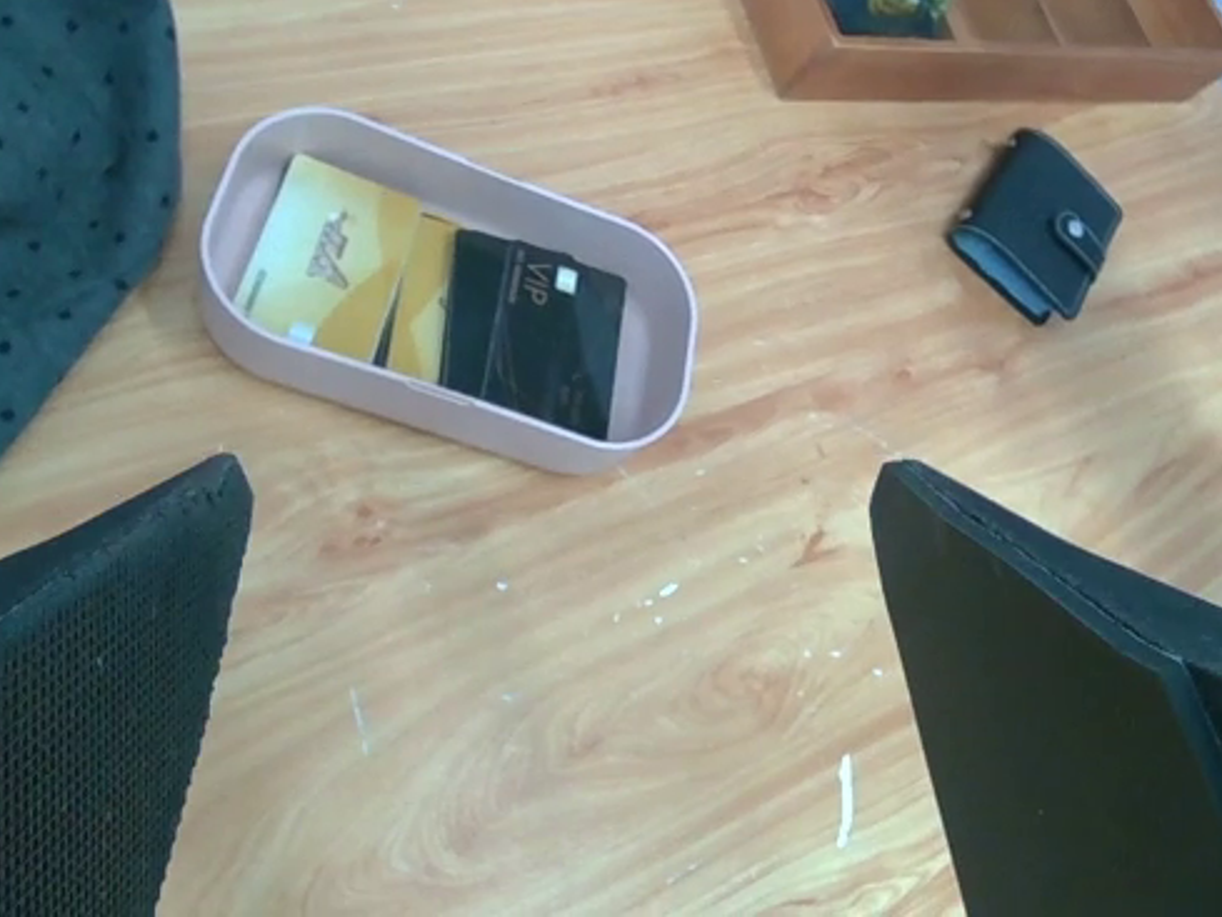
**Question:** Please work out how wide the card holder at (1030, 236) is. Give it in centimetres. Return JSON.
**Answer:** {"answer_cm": 7.9}

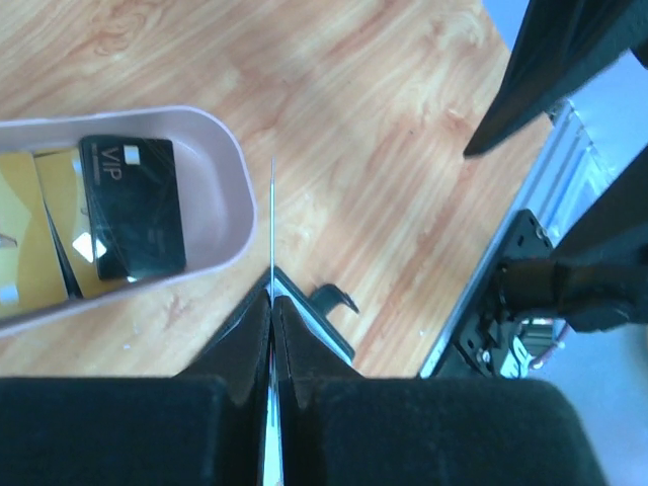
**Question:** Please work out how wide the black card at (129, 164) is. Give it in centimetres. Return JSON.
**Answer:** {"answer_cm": 5.4}

